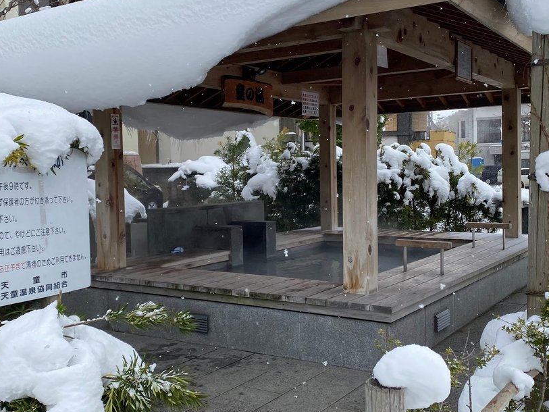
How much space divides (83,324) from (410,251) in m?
8.01

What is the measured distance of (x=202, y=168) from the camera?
13981 millimetres

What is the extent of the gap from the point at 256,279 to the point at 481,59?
157 inches

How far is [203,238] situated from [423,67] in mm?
3823

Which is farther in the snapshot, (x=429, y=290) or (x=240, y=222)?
(x=240, y=222)

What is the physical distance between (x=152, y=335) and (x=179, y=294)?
0.56 meters

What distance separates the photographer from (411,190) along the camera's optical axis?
11.4 m

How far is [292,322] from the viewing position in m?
5.18

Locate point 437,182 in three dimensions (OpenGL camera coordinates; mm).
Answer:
(3080, 440, -11260)

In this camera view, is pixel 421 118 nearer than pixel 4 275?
No

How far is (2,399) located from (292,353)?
319 cm

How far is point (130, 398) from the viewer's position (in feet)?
8.22

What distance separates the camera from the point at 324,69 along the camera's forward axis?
846cm

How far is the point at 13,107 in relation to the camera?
2583 millimetres

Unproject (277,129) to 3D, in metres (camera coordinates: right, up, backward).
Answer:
(0.16, 3.72, -28.93)

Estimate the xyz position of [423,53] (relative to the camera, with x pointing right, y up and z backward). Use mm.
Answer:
(1412, 1442, -5646)

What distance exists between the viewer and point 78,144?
276 centimetres

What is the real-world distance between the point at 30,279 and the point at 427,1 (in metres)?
2.96

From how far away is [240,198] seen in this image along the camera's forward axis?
43.2 feet

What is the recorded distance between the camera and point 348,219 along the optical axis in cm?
510

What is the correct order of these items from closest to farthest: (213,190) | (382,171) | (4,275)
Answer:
1. (4,275)
2. (382,171)
3. (213,190)

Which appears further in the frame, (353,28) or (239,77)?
(239,77)

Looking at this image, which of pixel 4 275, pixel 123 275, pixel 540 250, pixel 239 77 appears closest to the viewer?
pixel 4 275
